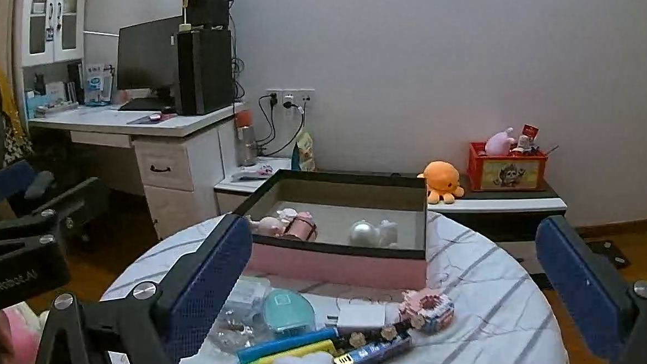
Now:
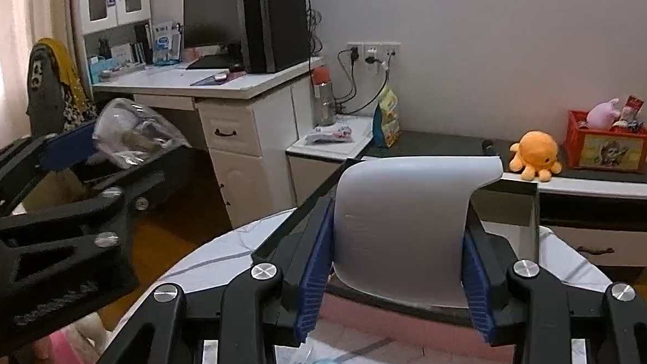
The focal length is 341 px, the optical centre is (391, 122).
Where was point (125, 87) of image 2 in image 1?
[61, 124]
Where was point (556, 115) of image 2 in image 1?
[458, 149]
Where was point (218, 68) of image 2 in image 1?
[150, 110]
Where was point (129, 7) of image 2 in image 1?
[65, 45]
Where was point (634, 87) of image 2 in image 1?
[530, 118]
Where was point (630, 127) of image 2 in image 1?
[526, 151]
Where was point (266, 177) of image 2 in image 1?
[197, 211]
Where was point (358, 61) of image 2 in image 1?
[277, 106]
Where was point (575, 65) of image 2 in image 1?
[472, 102]
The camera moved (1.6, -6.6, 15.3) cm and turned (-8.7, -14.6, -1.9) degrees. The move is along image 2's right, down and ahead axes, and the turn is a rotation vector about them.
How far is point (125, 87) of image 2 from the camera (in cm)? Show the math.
In image 1: (61, 124)
Lens distortion: too large to triangulate
Depth by eye: about 134.7 cm
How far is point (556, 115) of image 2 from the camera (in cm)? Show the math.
In image 1: (458, 149)
Lens distortion: too large to triangulate
Depth by eye: about 129.8 cm
